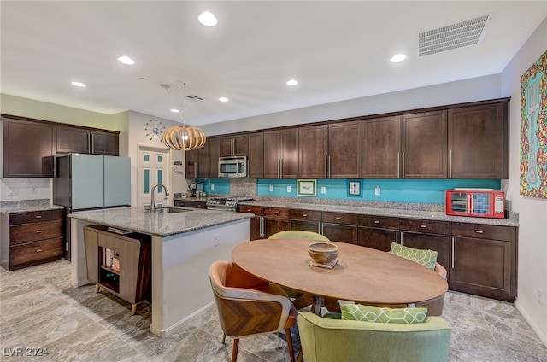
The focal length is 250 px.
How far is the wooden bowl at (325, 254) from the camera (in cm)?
171.0
